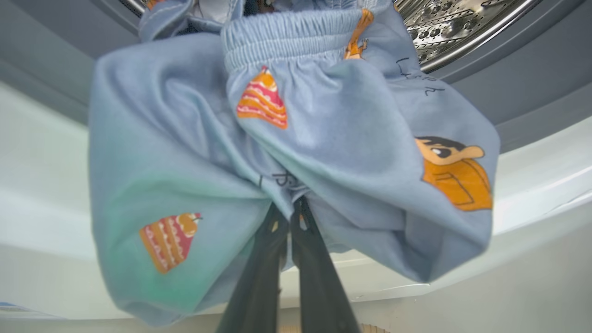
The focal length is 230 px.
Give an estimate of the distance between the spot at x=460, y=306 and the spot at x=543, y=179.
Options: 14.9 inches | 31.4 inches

14.9 inches

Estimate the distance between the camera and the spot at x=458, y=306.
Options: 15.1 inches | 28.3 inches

15.1 inches

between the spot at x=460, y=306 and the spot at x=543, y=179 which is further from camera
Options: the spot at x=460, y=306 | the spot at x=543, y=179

the spot at x=460, y=306

